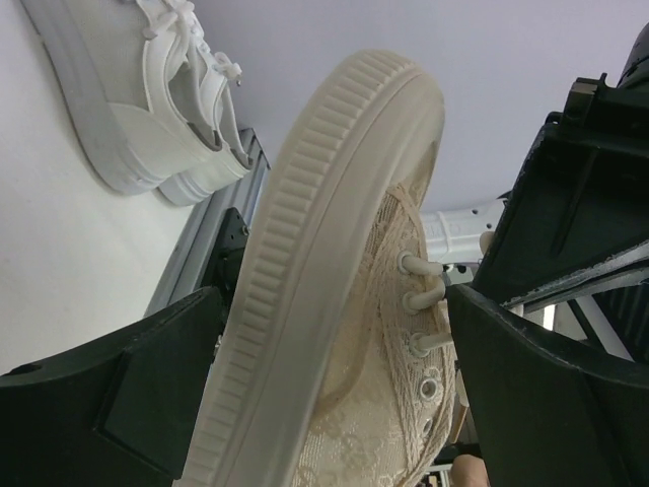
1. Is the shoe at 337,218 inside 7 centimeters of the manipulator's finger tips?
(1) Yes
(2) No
1
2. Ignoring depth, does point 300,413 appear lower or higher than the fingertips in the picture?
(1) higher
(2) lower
2
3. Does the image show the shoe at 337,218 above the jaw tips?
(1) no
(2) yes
2
